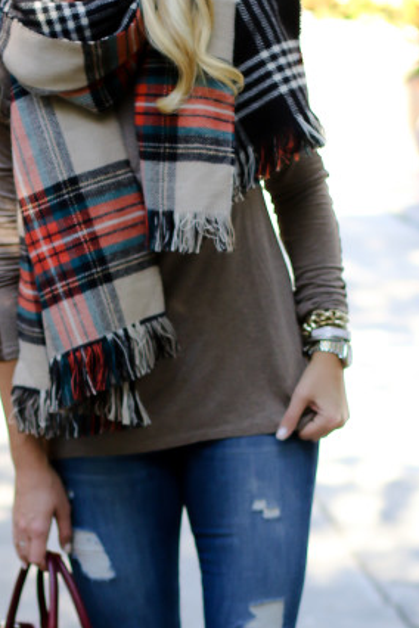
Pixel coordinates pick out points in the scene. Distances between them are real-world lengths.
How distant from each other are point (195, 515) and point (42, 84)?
2.52ft

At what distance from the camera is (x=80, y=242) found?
458 centimetres

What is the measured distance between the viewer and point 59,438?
4.90 meters

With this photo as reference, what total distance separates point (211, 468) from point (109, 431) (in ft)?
0.50

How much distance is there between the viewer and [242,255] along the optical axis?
15.7 ft

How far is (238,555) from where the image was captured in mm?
4835

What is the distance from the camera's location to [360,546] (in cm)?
999

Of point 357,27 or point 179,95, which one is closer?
point 179,95

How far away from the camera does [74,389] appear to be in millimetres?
4674

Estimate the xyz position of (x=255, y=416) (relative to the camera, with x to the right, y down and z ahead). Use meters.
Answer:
(0.07, 0.14, 4.80)

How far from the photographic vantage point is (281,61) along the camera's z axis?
4692 millimetres

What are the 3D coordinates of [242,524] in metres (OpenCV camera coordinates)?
(0.05, 0.30, 4.82)

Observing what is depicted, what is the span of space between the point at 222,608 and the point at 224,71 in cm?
82

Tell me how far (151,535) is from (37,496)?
18cm

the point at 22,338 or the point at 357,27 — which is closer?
the point at 22,338

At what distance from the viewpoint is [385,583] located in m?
9.38

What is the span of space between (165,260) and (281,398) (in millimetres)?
262

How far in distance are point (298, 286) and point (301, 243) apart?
0.06 m

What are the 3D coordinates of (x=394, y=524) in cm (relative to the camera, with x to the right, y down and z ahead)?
(56, 63, 1030)

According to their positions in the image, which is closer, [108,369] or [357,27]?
[108,369]

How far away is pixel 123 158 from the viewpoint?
461 centimetres
